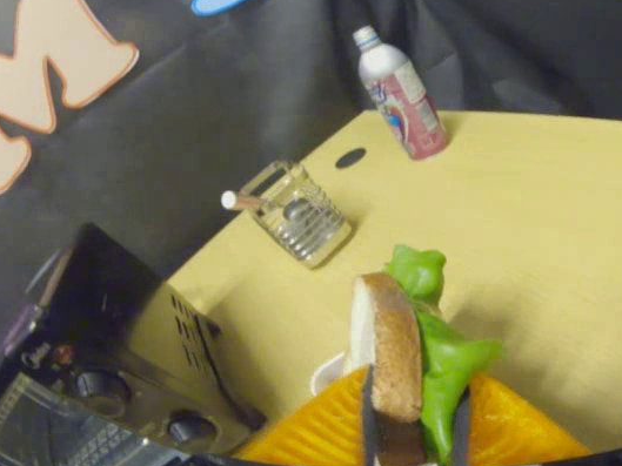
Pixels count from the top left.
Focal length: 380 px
Along the viewing direction, how far away is the pale wooden table at (596, 245) (cm)? 22.0 cm from the camera.
The white cap at (366, 38) vs the spot at pixel (330, 451): is the first one farther from the camera? Reply YES or NO. YES
I want to know how far the orange ridged plate at (514, 436) is from the camera. I need it in cm. Looks like 7.9 cm.
distance from camera to the spot at pixel (401, 5) (cm)? It's roughly 72.6 cm from the lens.
How far apart, point to point, are the spot at pixel (330, 451) and the spot at pixel (91, 206) (cm)? It's about 65.2 cm.
depth of the spot at pixel (91, 206)
I need it in cm. It's roughly 59.4 cm from the lens.
At what distance from the camera does the spot at pixel (348, 17) appear (cm)? Roughly 66.9 cm from the viewpoint.
What's the spatial distance between the pale wooden table at (596, 245) and the orange ridged plate at (514, 436) (cm)? That's roughly 21.4 cm.
